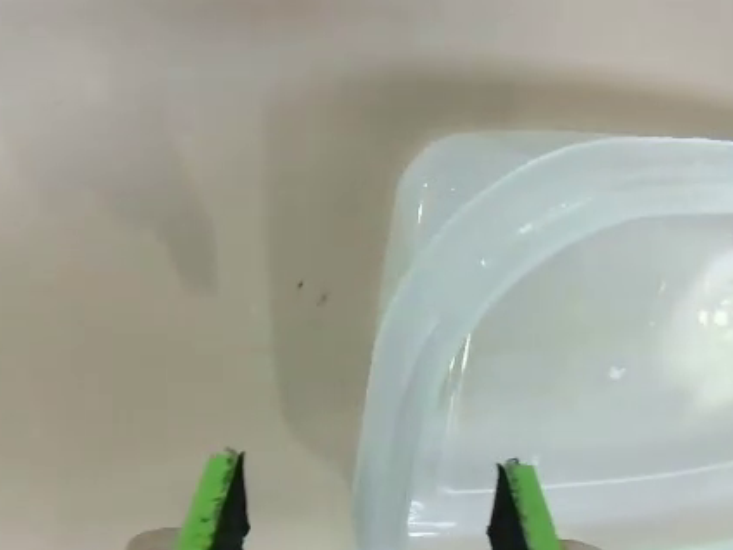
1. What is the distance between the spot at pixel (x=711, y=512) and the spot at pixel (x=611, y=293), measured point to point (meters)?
0.156
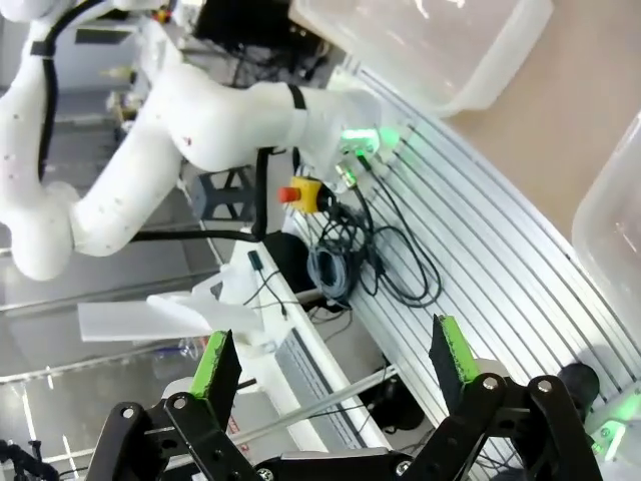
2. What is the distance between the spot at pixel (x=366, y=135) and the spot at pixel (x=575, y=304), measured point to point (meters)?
0.469
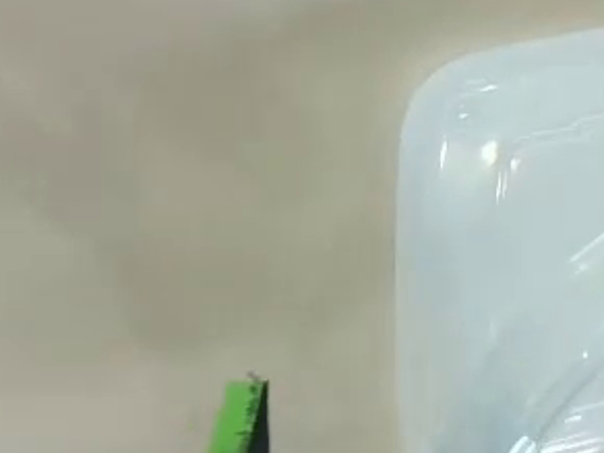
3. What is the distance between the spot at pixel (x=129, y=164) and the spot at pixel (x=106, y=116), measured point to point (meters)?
0.013
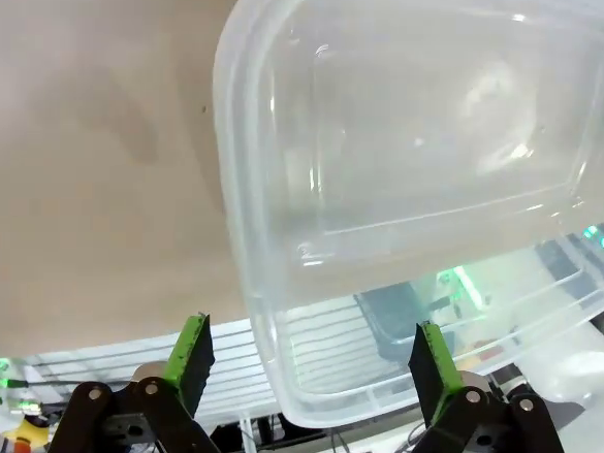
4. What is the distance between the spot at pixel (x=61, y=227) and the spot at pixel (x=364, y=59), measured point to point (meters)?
0.185
